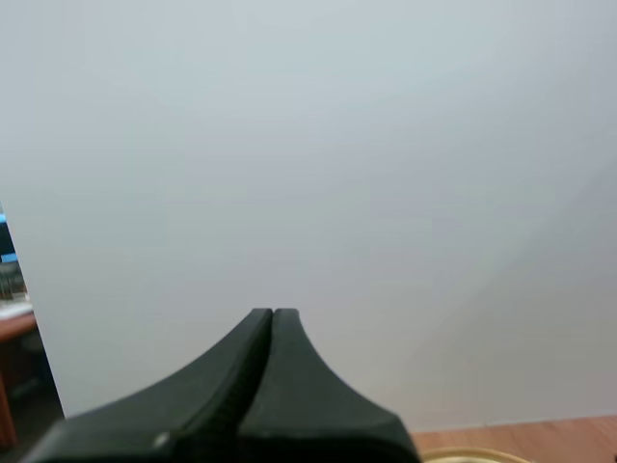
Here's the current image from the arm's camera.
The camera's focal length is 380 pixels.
What's the length of the vector from the spot at pixel column 469, row 106 to the spot at pixel column 500, row 352?
A) 31.0 cm B) 65.0 cm
Answer:
A) 31.0 cm
Looking at this photo, what's the depth of the spot at pixel column 242, row 217?
A) 68.5 cm B) 48.8 cm
Answer:
B) 48.8 cm
depth from camera for the spot at pixel column 158, row 138
A) 88.0 cm B) 47.8 cm C) 14.1 cm D) 26.0 cm
Answer:
B) 47.8 cm
Could you figure out which of the spot at pixel column 469, row 106 and the spot at pixel column 67, row 330 is farther away?
A) the spot at pixel column 67, row 330 B) the spot at pixel column 469, row 106
Answer:
A) the spot at pixel column 67, row 330
